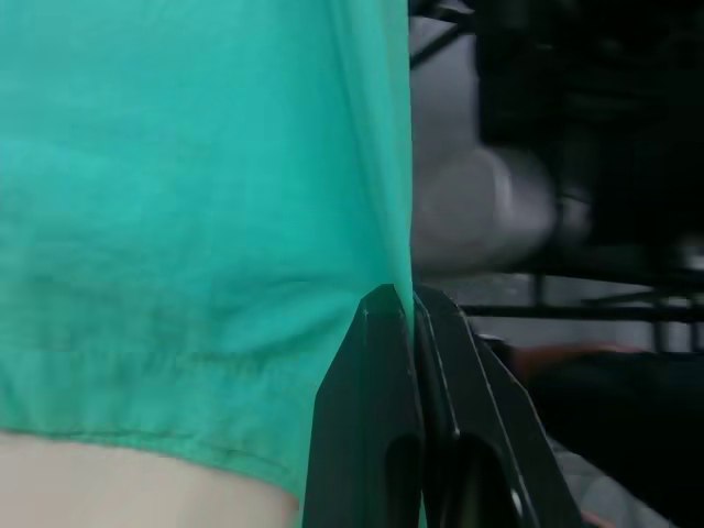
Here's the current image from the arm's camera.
Is it the case that the spot at pixel (487, 386) lies farther from the camera than the spot at pixel (281, 289)?
A. Yes
B. No
B.
Determine whether the spot at pixel (417, 494) or the spot at pixel (497, 226) is closer to the camera.
A. the spot at pixel (417, 494)
B. the spot at pixel (497, 226)
A.
Checking: how far is the spot at pixel (450, 506) from my camera right now?
A. 92mm
B. 39mm
C. 60mm
C.
I'd like the distance from the camera to the spot at pixel (447, 394).
A. 63mm
B. 32mm
A.
How far is the spot at pixel (497, 226) from the spot at pixel (417, 494)?
A. 280mm
B. 394mm
C. 199mm
A.
